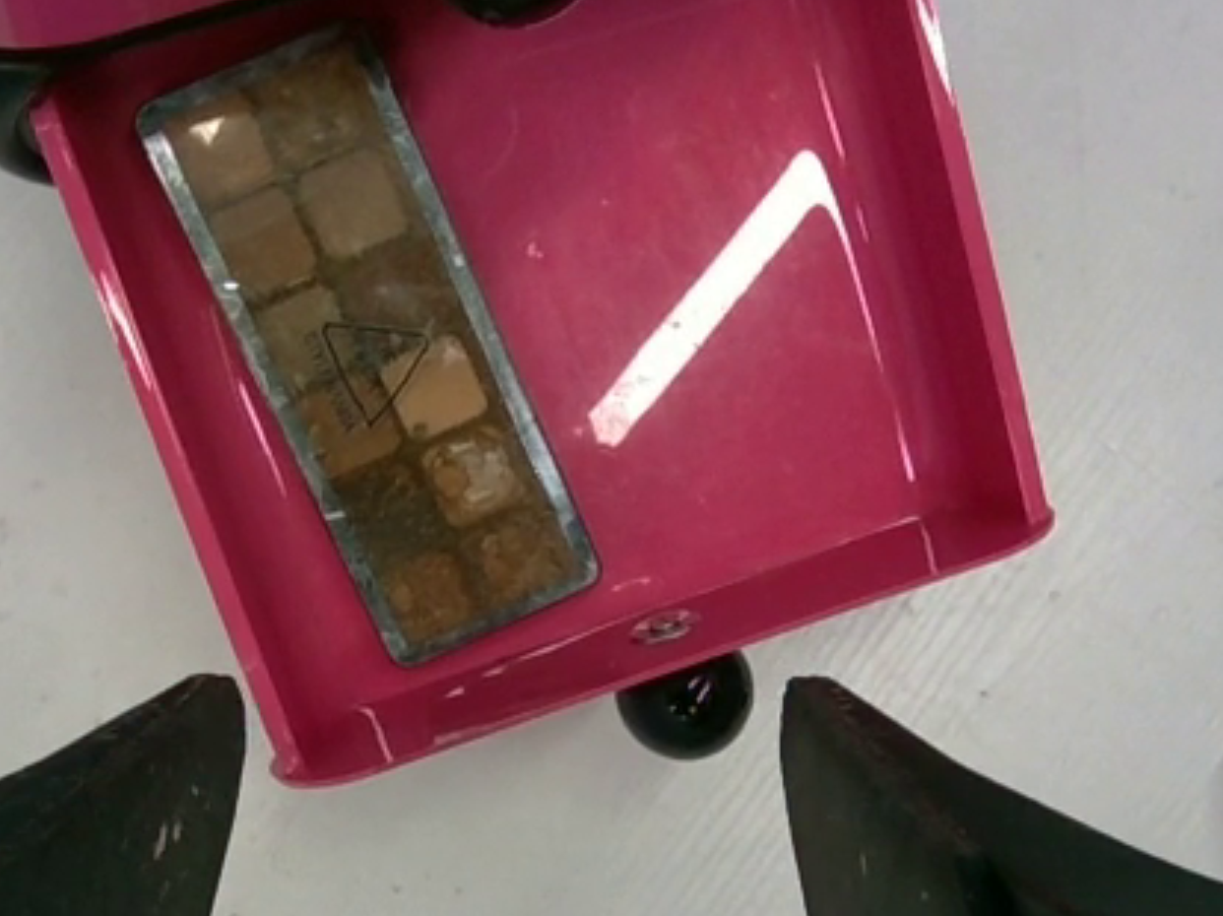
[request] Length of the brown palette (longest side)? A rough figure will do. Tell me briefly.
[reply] Best guess, 13 centimeters.
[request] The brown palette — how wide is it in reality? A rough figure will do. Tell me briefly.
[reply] About 5 centimeters, judging by the image.
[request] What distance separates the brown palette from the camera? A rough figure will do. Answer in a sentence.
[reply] It's about 24 centimeters away.
